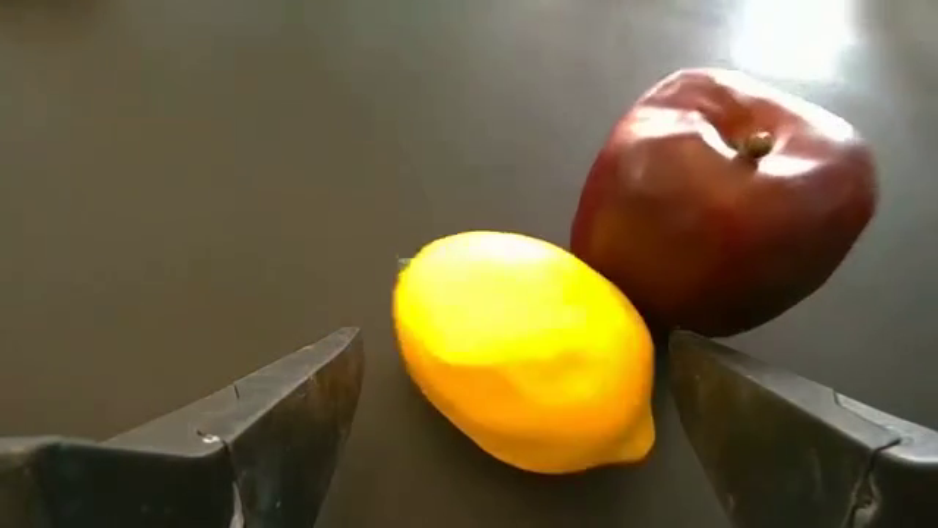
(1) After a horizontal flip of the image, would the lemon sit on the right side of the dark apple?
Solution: yes
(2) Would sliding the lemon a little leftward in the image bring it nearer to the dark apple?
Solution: no
